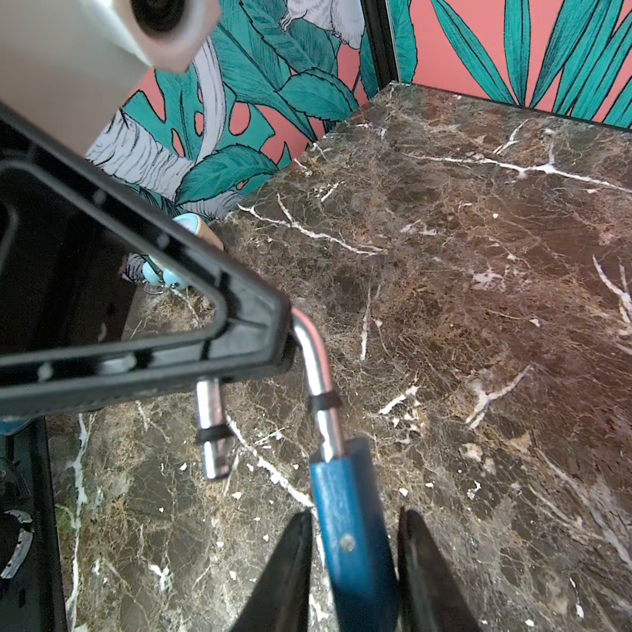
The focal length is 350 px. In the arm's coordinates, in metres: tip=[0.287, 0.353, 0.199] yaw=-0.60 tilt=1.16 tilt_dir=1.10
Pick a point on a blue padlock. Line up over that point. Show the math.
Blue padlock: pixel (351, 525)
Spot straight below the gripper: (347, 530)
Error right in the image ≈ 0.008 m
Error up in the image ≈ -0.004 m
Image right, in the arm's axes = (cos(yaw), sin(yaw)) = (cos(-0.60), sin(-0.60)) = (0.825, -0.565)
Image up, in the arm's axes = (-sin(yaw), cos(yaw)) = (0.565, 0.825)
Move = error right * image right + error up * image up = 0.008 * (0.825, -0.565) + (-0.004) * (0.565, 0.825) = (0.004, -0.008) m
Goal = tip + move = (0.287, 0.353) + (0.004, -0.008) = (0.291, 0.345) m
Distance to move = sqrt(0.004^2 + (-0.008)^2) = 0.009 m
Lined up before the move (within 0.02 m)? 0.009 < 0.02, so yes
